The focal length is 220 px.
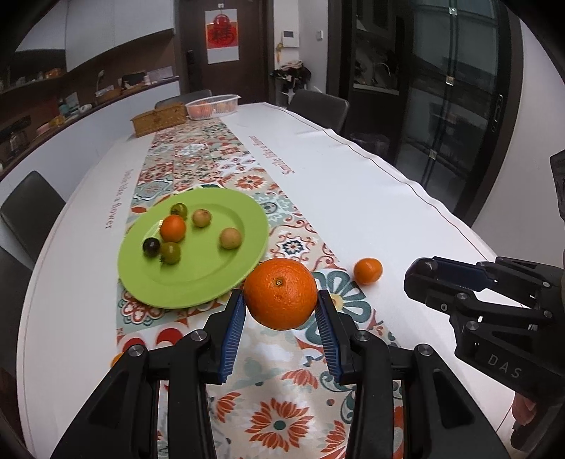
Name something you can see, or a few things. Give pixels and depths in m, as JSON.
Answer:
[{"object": "patterned runner", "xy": [282, 416], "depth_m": 0.142}, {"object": "green plate", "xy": [198, 289], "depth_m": 0.219}]

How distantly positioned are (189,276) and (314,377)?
0.585 feet

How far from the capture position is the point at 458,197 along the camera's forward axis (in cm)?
95.5

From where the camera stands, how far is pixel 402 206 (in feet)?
1.144

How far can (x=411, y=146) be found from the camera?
1.153 m

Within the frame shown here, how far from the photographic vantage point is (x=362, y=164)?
46.2 centimetres

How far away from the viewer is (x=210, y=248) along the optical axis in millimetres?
275

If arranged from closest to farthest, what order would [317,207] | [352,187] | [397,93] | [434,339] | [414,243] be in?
[434,339] < [414,243] < [317,207] < [352,187] < [397,93]

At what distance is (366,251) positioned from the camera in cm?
27.5

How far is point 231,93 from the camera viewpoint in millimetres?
1928

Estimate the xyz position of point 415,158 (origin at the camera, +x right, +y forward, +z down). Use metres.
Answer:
(0.897, 1.162, -0.545)

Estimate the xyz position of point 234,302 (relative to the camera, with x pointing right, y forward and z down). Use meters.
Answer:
(-0.023, 0.104, 0.031)

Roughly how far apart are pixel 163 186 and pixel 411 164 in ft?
4.766

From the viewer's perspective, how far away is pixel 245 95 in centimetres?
200.0

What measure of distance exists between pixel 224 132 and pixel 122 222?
46.4 centimetres

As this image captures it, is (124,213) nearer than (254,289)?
No

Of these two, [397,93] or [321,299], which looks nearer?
[321,299]

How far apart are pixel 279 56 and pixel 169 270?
240.1 centimetres
